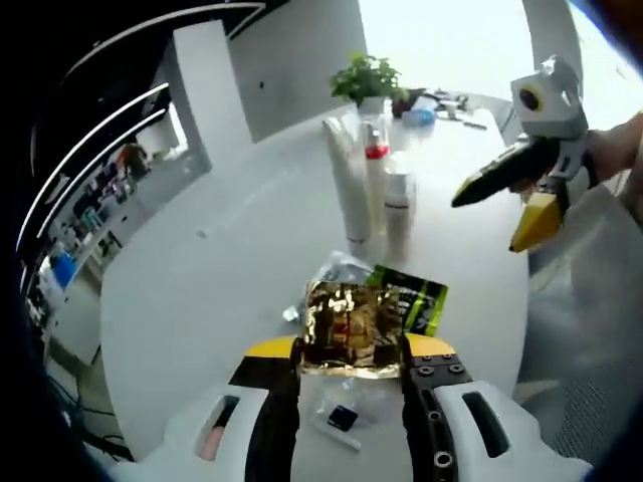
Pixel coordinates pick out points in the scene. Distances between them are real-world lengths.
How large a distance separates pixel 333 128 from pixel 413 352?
0.17m

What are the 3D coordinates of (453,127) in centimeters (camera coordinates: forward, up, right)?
(70.7, 50.8, 47.0)

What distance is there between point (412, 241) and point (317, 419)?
9.81 inches

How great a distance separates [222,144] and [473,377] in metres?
2.90

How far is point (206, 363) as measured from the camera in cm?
19.9

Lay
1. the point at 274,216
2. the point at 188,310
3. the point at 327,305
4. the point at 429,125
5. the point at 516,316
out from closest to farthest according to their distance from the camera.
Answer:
the point at 327,305
the point at 516,316
the point at 188,310
the point at 274,216
the point at 429,125

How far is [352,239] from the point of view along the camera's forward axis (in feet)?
0.86

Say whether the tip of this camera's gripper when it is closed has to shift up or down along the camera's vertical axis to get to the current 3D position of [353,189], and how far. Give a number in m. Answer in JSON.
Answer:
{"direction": "up", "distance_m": 0.109}

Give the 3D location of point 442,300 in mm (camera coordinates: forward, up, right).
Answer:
(213, -59, 111)

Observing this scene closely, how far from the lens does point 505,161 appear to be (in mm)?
156

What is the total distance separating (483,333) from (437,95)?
55.52 inches

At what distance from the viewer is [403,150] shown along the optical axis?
54.3cm

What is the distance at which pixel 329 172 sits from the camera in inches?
19.80

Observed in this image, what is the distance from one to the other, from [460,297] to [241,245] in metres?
0.35

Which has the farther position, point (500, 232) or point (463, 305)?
point (500, 232)

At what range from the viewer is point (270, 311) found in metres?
0.25

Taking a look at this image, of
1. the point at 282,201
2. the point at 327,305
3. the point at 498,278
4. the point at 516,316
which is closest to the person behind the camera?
the point at 327,305

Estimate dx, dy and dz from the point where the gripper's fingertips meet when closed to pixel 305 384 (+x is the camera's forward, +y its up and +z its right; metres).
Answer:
(0.052, -0.084, -0.033)

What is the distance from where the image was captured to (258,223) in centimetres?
39.2

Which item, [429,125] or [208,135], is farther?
[208,135]

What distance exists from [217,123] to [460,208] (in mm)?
2746

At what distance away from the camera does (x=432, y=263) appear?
255mm

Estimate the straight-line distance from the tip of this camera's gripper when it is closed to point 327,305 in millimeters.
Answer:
17

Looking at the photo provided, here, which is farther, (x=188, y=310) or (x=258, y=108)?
(x=258, y=108)

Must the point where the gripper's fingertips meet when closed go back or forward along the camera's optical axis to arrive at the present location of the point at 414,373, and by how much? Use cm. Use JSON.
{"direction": "back", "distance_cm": 5.3}

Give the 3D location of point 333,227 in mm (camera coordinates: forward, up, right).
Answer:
(341, 32, -15)

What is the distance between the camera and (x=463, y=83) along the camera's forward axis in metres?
1.39
